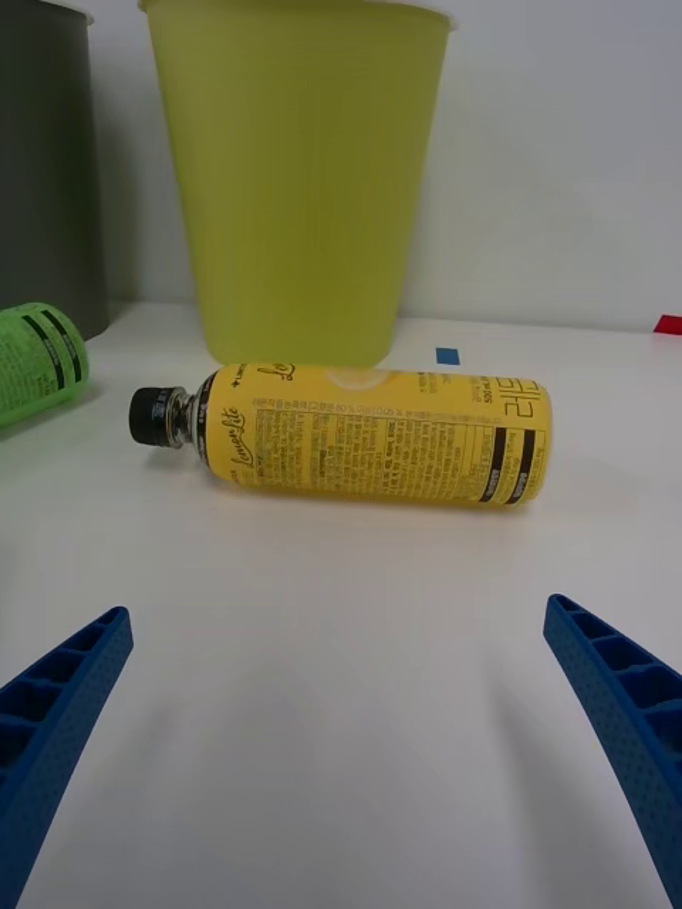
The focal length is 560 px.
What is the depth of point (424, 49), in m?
0.33
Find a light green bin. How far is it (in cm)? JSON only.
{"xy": [303, 179], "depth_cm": 34.4}
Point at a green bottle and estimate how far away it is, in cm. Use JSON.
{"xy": [37, 358], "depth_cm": 32.6}
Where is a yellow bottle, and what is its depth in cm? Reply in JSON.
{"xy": [372, 435], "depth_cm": 25.8}
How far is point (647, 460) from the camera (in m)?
0.34
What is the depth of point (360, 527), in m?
0.28
